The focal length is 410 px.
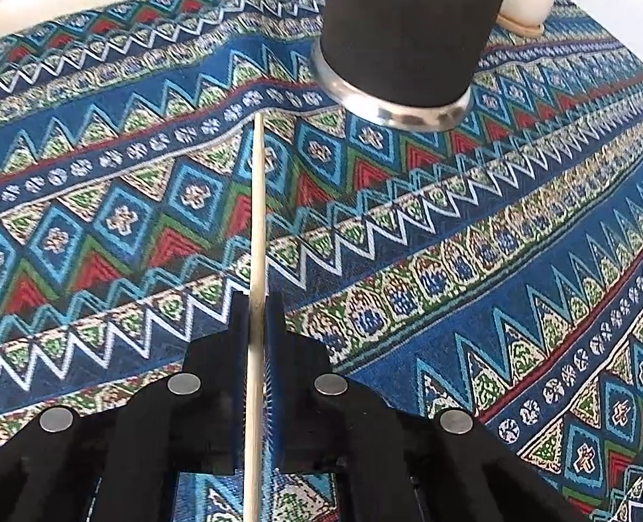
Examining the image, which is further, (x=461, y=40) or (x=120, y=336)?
(x=461, y=40)

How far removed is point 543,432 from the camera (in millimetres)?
158

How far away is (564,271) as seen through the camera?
0.661ft

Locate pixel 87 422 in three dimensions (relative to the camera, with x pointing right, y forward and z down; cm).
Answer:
(-4.5, 6.9, 3.5)

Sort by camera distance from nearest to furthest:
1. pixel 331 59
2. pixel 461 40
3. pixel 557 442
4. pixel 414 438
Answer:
pixel 414 438 < pixel 557 442 < pixel 461 40 < pixel 331 59

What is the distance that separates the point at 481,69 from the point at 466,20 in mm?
122

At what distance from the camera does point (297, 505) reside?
0.431 feet

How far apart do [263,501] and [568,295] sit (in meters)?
0.18

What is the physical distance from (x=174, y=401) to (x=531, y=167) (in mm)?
243

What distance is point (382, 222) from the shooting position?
0.20 metres

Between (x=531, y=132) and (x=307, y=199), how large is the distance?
0.586 ft

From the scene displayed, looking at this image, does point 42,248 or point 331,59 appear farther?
point 331,59

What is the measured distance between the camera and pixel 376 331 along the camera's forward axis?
0.17 meters

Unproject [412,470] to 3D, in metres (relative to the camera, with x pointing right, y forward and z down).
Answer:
(0.020, 0.074, 0.043)

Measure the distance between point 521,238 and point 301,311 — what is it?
0.419 ft

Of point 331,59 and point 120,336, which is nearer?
point 120,336

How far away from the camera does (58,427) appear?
0.06 metres

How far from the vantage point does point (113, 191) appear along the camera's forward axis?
180 mm

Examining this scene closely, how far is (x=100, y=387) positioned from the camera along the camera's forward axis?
137mm

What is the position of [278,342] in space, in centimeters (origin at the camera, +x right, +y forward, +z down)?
(-1.0, 9.8, 2.0)

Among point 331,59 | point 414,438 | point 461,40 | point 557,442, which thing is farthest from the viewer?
point 331,59

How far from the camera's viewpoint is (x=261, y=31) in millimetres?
251
